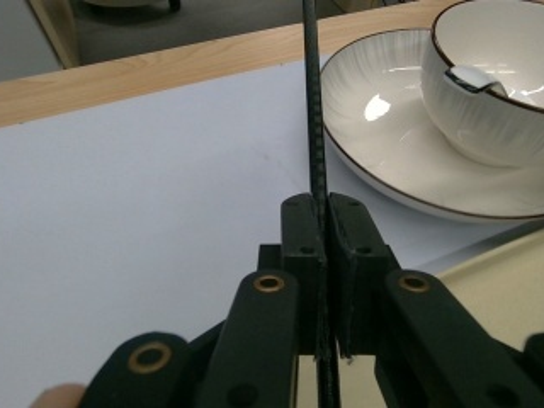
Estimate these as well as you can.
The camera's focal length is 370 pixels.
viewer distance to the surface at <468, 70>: 16 cm.
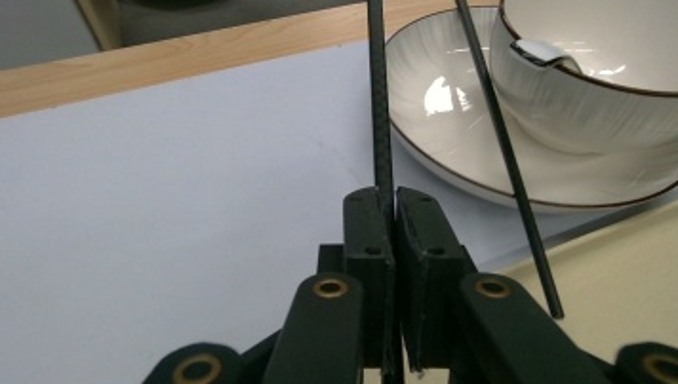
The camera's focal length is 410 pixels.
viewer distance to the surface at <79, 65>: 33 cm.
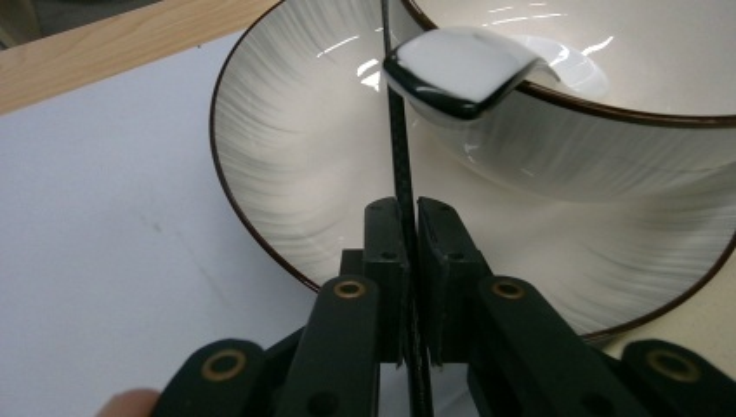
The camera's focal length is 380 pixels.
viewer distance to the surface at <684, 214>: 12 cm.
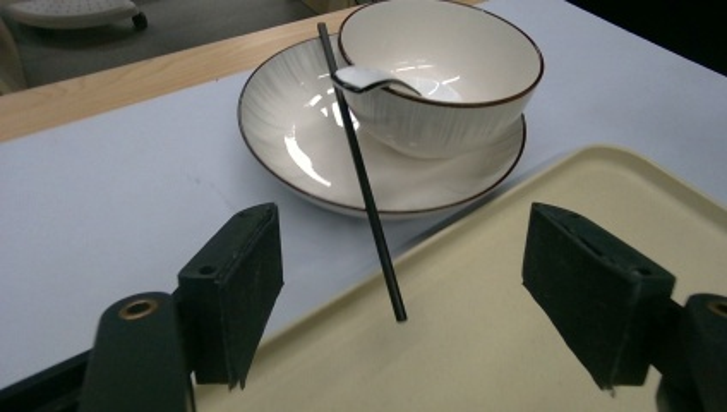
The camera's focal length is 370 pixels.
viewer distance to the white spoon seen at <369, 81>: 15 cm.
